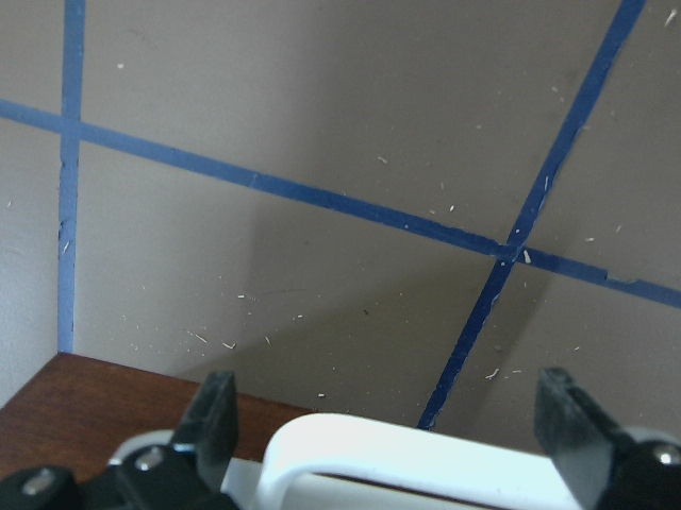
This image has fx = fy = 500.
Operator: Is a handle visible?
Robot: yes
